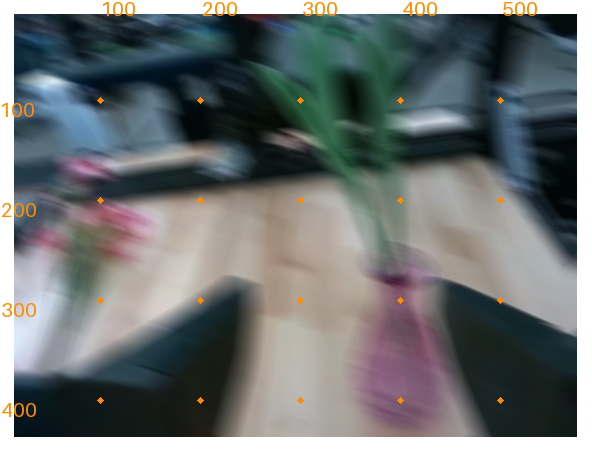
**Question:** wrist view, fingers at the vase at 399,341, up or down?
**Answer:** In my own camera frame, to point at the vase at 399,341 I have to go down.

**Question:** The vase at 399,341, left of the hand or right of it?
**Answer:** From the hand's current position, the vase at 399,341 is to the right.

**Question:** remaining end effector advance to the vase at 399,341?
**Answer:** Along the gripper's pointing direction, the vase at 399,341 lies ahead of the fingertips by 11.9 cm.

